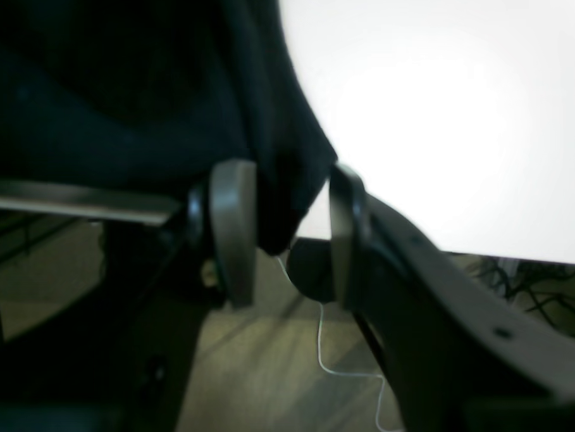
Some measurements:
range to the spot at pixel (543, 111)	151 millimeters
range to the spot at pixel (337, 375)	1030 millimeters
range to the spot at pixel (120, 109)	122 millimeters
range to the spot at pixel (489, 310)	57 millimeters
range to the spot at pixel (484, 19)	137 millimeters
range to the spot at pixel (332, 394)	1048 millimeters
